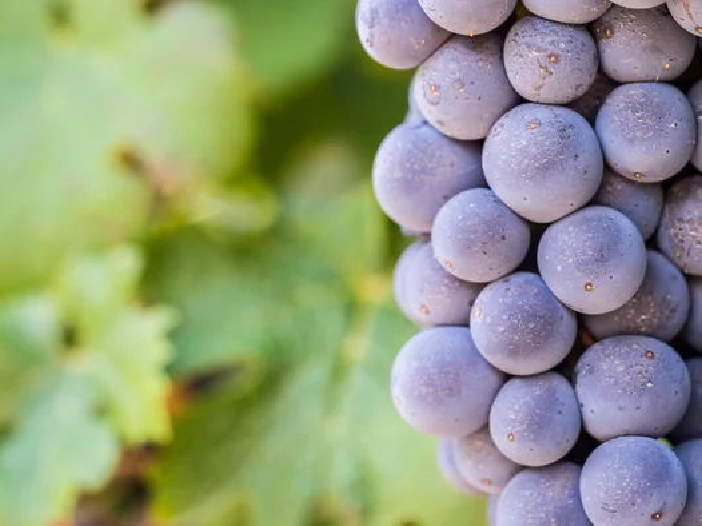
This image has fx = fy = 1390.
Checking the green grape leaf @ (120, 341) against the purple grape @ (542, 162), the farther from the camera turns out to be the green grape leaf.
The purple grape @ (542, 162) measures 1.4 cm across.
